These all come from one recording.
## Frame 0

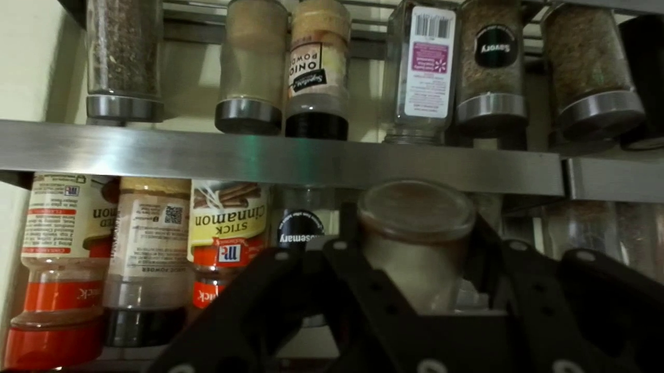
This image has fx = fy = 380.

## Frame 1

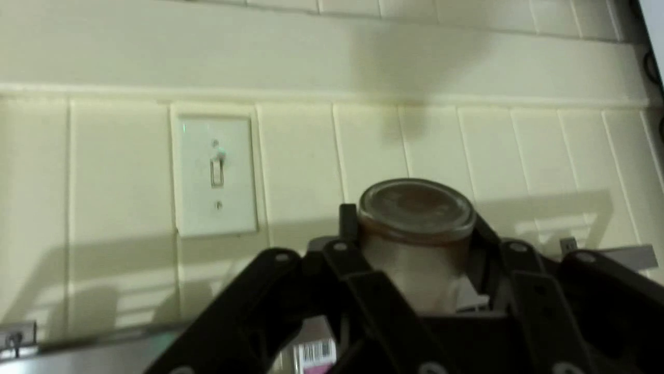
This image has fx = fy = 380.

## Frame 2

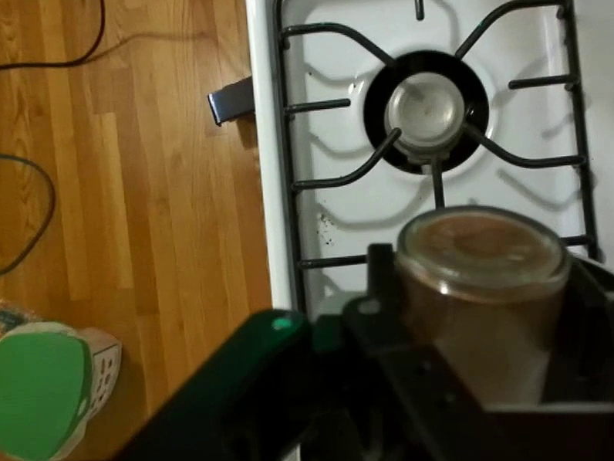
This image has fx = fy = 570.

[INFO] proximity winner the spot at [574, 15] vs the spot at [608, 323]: the spot at [608, 323]
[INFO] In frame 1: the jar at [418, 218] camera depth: 14.5 centimetres
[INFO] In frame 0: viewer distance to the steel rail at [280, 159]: 19.5 centimetres
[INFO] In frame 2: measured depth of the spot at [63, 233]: 158.1 centimetres
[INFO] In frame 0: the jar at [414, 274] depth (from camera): 14.2 centimetres
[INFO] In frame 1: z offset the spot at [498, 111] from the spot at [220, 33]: 12.3 centimetres
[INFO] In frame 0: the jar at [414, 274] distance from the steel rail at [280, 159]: 9.2 centimetres
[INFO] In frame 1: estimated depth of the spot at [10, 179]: 32.4 centimetres
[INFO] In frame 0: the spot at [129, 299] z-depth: 20.4 centimetres
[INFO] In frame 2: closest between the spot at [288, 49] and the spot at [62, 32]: the spot at [288, 49]
